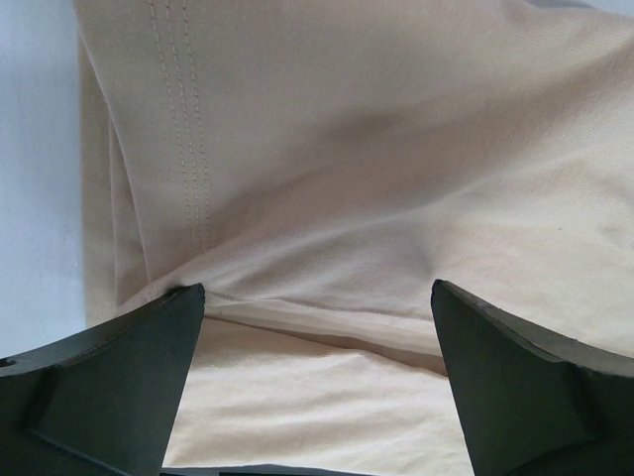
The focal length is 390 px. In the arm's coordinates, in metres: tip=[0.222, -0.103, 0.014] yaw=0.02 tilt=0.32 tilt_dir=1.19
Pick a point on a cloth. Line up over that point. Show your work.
Cloth: at (337, 198)
Where the gripper would land: (310, 289)
Offset right in the picture ≈ 0.009 m
Offset up in the picture ≈ 0.040 m
Picture right, in the arm's axes = (cos(yaw), sin(yaw)) = (cos(0.02), sin(0.02)) = (1.000, 0.020)
Picture up, in the arm's axes = (-sin(yaw), cos(yaw)) = (-0.020, 1.000)
Move = offset right × picture right + offset up × picture up = 0.009 × (1.000, 0.020) + 0.040 × (-0.020, 1.000) = (0.008, 0.040) m
New position = tip + move = (0.222, -0.103) + (0.008, 0.040) = (0.230, -0.063) m
Length of the move = √(0.008² + 0.040²) = 0.041 m
Lined up before moving (within 0.02 m)? 0.041 ≥ 0.02, so no
